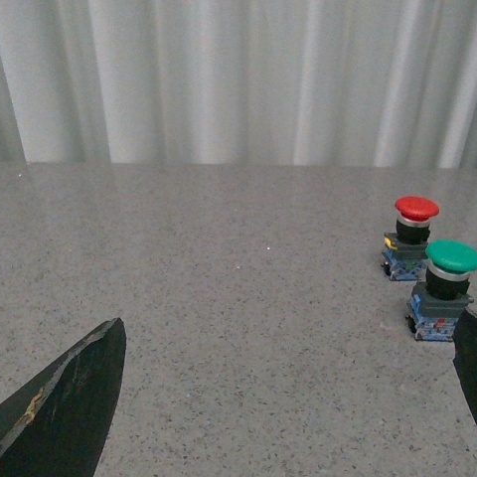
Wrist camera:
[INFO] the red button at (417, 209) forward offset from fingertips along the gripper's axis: 241 mm
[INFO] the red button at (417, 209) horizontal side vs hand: right
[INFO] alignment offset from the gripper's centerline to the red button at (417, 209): right: 143 mm, down: 82 mm
